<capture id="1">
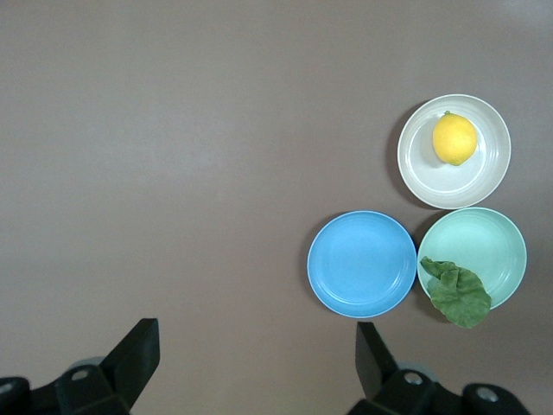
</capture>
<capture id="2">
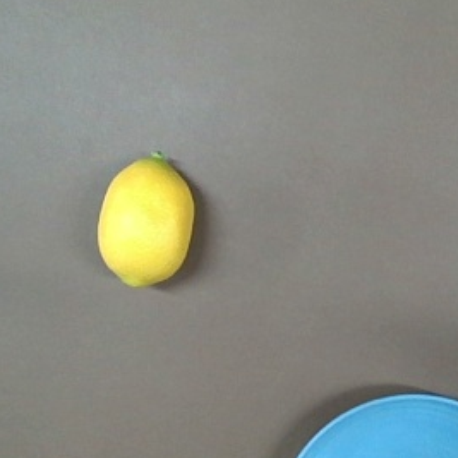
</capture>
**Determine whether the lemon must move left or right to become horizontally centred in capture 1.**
left

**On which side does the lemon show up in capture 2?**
left

